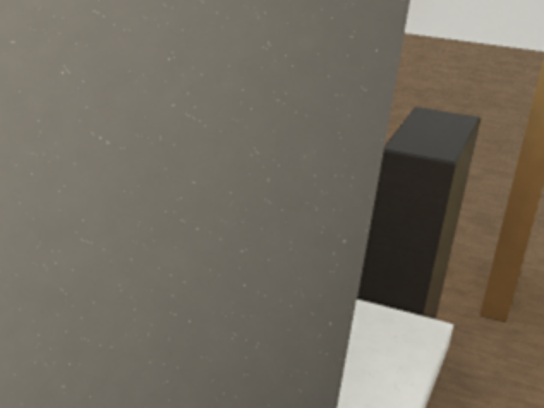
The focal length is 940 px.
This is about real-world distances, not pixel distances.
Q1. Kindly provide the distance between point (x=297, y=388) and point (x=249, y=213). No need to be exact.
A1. 133 mm.

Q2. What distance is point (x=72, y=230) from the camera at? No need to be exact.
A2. 416 mm.

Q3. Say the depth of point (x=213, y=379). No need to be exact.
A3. 513 mm.

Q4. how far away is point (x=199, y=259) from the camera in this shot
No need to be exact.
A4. 472 mm.

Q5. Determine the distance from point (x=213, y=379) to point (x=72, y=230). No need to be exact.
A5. 141 mm.

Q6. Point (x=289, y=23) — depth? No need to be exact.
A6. 451 mm.

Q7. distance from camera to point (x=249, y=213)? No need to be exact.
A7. 482 mm.

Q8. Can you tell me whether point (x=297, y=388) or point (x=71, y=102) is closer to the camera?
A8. Point (x=71, y=102).

